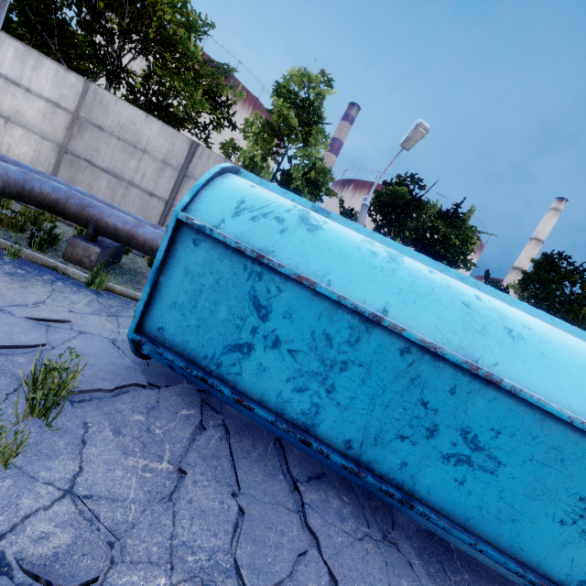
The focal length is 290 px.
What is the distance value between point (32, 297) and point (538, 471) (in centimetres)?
591

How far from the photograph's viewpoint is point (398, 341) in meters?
2.51

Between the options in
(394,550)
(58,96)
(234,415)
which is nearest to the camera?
(394,550)

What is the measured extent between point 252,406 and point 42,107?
969 centimetres

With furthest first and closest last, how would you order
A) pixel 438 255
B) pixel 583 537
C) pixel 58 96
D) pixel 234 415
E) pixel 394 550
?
pixel 438 255 → pixel 58 96 → pixel 234 415 → pixel 394 550 → pixel 583 537

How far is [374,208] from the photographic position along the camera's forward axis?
14.1 metres

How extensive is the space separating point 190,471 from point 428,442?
6.88ft

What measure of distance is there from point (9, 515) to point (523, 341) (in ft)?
12.7

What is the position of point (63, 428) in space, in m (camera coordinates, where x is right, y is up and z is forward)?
(-1.88, -1.11, 2.40)

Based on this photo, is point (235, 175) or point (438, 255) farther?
point (438, 255)

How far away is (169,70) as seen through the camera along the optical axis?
9523 millimetres

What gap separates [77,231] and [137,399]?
21.6 ft

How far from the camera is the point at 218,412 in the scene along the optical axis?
356cm

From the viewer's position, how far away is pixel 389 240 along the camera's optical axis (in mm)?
3463

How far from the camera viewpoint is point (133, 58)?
9.78m

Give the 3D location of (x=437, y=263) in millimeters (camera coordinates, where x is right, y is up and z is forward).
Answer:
(1660, 343, 3373)

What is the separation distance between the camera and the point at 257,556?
2.17 metres

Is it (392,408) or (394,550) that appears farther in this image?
(394,550)

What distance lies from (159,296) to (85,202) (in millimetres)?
4190

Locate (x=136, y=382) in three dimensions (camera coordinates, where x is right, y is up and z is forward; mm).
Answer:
(-1742, -996, 3270)

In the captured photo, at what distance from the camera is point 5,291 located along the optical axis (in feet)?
12.5

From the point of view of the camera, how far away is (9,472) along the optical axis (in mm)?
1946

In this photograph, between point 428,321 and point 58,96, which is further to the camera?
point 58,96
